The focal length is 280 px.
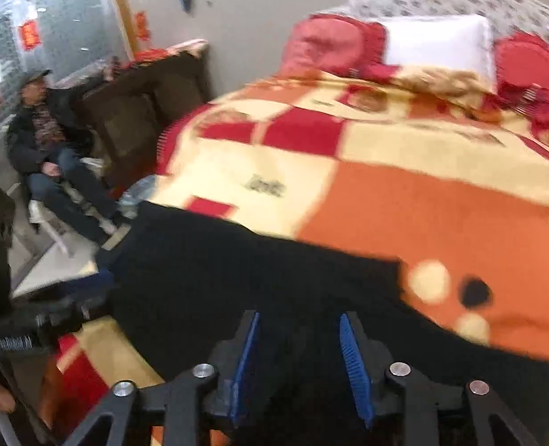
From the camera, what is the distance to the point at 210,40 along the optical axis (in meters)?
1.490

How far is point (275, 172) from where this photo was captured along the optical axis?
1.063 feet

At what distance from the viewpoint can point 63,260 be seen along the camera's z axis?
1432mm

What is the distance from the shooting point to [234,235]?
0.738 ft

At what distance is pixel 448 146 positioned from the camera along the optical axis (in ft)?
0.752

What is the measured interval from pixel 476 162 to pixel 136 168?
88.64 inches

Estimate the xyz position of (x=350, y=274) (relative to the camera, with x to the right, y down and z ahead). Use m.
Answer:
(0.049, 0.033, 0.168)

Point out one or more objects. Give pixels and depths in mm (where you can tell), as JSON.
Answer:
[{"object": "pants", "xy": [292, 280], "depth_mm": 178}, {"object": "dark cabinet", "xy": [145, 106], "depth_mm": 2155}, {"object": "seated man", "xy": [47, 137]}]

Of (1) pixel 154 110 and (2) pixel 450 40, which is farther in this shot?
(1) pixel 154 110

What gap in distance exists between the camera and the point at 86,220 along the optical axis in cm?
122.7

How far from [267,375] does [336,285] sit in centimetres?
6.9

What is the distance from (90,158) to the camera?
4.388 ft

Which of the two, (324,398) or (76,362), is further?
(76,362)

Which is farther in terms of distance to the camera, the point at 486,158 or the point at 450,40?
the point at 450,40

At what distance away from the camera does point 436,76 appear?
529mm

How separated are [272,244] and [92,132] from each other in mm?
1635

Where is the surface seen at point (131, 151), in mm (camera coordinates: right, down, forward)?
(-1290, -656, 2175)

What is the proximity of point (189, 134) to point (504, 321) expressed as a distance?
0.691 meters
